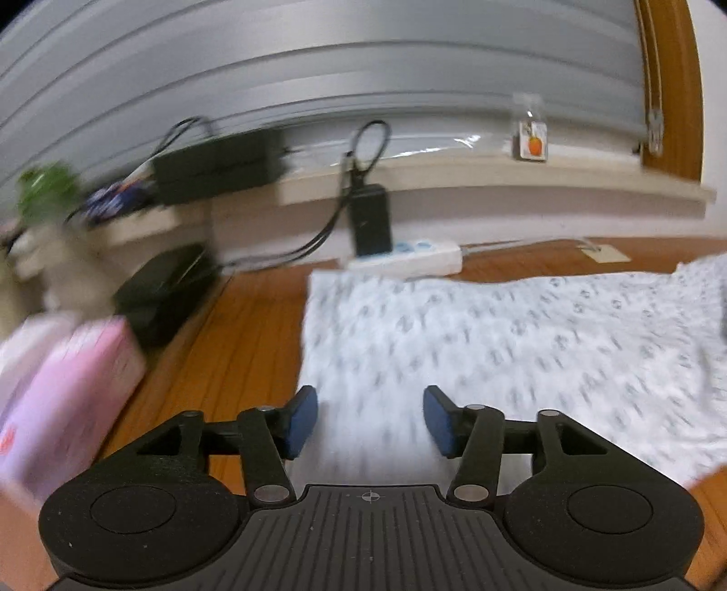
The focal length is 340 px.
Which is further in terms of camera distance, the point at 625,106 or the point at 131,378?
the point at 625,106

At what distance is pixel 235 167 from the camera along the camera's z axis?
0.969 feet

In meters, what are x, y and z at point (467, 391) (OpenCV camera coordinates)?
(0.056, 0.049, 0.193)

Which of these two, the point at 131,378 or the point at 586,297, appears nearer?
the point at 131,378

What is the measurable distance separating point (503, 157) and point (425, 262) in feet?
0.623

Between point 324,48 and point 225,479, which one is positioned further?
point 324,48

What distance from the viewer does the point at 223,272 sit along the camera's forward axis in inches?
16.33

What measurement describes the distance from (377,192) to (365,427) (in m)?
0.231

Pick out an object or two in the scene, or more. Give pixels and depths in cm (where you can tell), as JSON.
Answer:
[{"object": "white power strip", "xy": [409, 259], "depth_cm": 34.5}, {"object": "wooden table", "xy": [236, 346], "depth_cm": 28.0}, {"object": "pink box", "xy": [59, 391]}, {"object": "white patterned garment", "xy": [523, 346], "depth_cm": 22.4}, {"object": "jar", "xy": [530, 132], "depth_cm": 34.4}]

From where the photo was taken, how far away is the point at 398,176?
34.8 cm

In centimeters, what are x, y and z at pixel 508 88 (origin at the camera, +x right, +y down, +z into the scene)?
(19.9, -32.1, 39.7)

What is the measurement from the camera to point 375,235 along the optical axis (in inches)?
13.25

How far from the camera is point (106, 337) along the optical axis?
19.4 centimetres

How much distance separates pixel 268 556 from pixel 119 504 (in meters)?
0.034

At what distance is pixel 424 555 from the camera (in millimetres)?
45

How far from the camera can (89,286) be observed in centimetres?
30.3

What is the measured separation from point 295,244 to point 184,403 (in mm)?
251

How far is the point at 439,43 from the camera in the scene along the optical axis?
0.358 m
